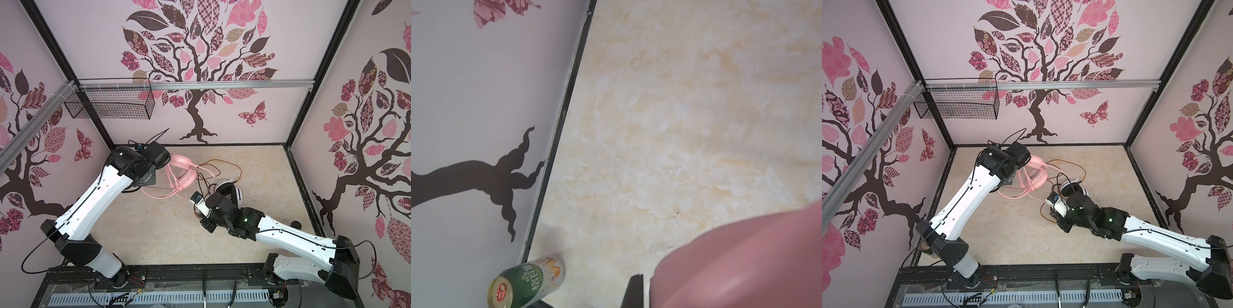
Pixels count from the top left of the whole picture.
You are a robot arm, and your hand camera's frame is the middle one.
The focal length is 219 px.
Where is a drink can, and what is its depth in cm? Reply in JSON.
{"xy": [527, 285], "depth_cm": 35.5}
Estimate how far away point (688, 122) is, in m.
0.399
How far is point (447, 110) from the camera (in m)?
0.349
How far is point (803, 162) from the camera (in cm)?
33.5
